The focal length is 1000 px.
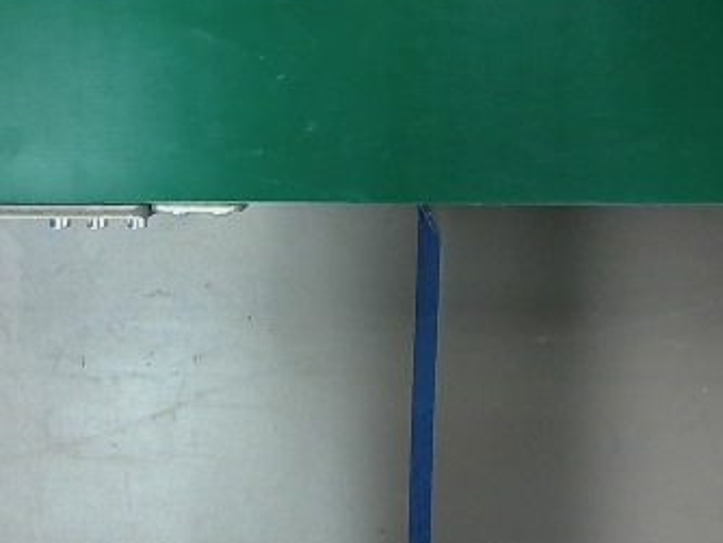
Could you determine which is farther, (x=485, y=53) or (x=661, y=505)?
(x=661, y=505)

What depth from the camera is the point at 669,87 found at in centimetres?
35.9

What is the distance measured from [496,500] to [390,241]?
0.13 meters

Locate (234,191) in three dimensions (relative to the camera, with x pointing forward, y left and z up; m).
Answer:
(0.359, 0.046, 0.029)

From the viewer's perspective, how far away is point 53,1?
348 millimetres

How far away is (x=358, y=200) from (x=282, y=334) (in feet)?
0.34

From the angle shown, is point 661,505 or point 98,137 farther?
point 661,505

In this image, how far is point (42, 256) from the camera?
0.43 metres

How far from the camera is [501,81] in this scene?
1.171 ft

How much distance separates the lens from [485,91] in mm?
357

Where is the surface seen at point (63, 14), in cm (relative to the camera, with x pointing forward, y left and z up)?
(34.9, 10.5, 9.1)

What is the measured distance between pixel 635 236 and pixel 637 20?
0.12 m

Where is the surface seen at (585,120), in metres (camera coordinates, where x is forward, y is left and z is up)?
(0.360, -0.081, 0.055)

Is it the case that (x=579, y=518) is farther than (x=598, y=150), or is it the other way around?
(x=579, y=518)

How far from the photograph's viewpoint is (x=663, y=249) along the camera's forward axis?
0.44 meters

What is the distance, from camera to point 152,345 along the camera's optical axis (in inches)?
17.42

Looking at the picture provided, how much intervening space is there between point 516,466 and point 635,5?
21.1cm

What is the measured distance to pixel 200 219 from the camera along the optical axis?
1.423ft

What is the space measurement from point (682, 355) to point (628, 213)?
6.9 centimetres

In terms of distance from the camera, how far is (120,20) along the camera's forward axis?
0.35 m

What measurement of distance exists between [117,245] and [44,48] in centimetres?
10.8
